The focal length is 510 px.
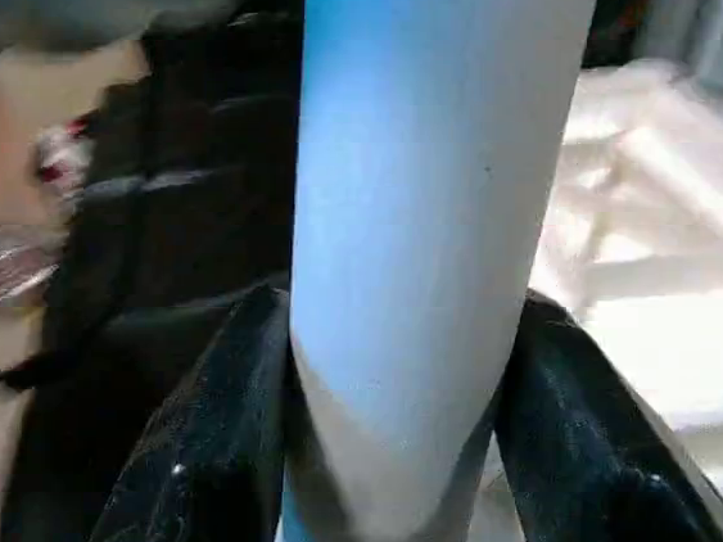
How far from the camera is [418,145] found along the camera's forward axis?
64mm

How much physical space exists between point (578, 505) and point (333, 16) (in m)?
0.072

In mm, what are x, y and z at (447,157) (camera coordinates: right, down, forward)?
(11, -14, 65)

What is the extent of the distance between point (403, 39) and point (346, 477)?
66mm

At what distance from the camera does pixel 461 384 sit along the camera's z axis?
0.078 metres

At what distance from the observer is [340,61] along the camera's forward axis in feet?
0.215

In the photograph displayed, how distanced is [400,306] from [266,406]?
2.4cm

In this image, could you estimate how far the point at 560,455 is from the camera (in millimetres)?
72

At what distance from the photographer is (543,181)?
7.3 centimetres

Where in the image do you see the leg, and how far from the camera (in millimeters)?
(429, 216), 67 millimeters

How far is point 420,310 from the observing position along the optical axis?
0.236ft

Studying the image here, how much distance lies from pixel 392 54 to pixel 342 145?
0.044ft

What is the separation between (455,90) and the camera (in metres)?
0.062

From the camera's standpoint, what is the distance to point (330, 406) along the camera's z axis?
8.0 cm

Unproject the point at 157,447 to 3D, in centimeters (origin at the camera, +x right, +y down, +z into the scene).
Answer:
(-2.5, 2.2, 6.2)
